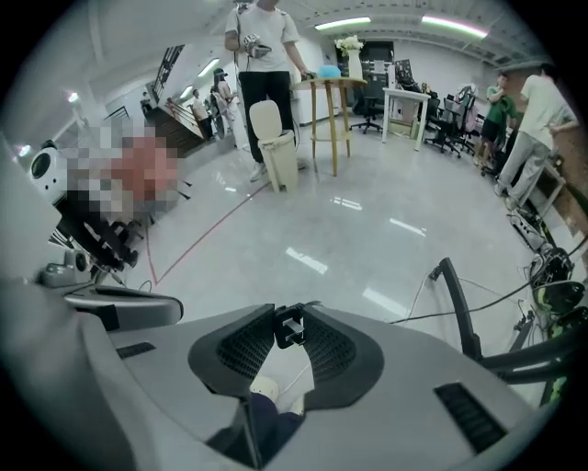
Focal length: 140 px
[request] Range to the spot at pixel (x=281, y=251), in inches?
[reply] 27.3 inches
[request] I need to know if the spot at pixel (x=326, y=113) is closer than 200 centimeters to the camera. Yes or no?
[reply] No
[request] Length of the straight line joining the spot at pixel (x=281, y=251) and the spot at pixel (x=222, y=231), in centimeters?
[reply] 46.6 centimeters
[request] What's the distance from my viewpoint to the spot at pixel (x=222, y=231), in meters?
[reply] 0.882 meters
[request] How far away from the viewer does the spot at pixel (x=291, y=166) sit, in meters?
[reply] 0.945 meters
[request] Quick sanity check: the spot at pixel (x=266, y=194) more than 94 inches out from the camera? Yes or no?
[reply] No
